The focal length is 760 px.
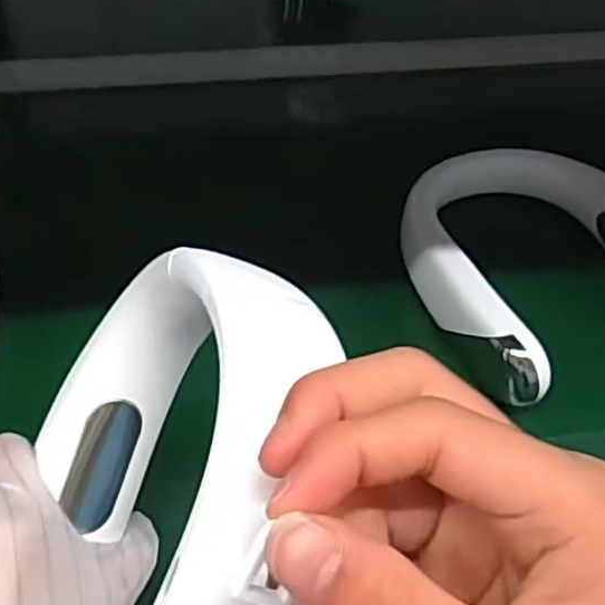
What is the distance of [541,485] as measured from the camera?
6.60 inches

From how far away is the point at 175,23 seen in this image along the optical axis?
1.212 meters

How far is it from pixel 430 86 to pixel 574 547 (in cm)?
130.7

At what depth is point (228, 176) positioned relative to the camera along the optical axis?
1377 mm

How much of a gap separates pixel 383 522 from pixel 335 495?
0.096 ft

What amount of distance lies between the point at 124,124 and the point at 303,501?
1.122 meters

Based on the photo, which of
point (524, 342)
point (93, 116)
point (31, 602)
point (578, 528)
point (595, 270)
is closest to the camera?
point (578, 528)

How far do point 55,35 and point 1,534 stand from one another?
3.365 feet

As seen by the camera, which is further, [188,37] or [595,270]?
[188,37]

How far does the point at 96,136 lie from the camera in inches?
46.87

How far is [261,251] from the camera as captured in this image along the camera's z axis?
59.41 inches

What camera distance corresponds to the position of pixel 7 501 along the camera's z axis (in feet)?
1.023

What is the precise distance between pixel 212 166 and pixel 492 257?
2.679ft

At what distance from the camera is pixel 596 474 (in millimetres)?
173

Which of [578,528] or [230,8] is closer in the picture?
[578,528]

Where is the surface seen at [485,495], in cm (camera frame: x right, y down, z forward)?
(3.9, 4.0, 17.1)

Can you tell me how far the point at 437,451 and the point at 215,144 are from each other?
1.187 m

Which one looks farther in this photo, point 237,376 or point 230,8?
point 230,8

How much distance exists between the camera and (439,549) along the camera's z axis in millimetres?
202

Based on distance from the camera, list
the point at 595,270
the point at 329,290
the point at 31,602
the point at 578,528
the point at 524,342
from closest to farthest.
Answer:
1. the point at 578,528
2. the point at 31,602
3. the point at 524,342
4. the point at 595,270
5. the point at 329,290

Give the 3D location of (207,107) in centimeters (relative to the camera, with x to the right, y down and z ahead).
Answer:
(-16.3, -33.2, 125.2)

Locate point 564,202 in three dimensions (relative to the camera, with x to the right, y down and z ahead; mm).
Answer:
(203, -79, 599)

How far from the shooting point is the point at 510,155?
0.601 m
